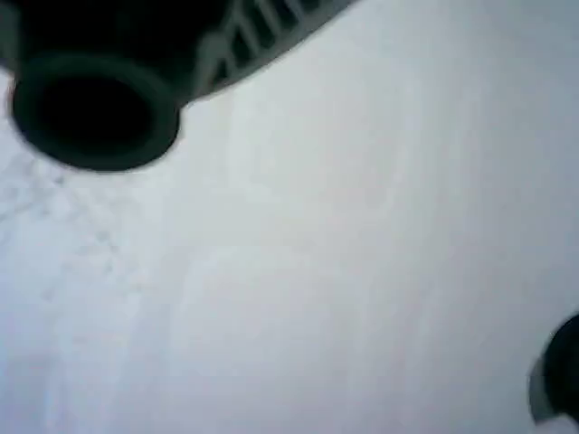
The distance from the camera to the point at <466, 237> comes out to 28.1 centimetres.
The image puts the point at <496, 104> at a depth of 27.5 centimetres.
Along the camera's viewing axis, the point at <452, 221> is 28.0 centimetres out.
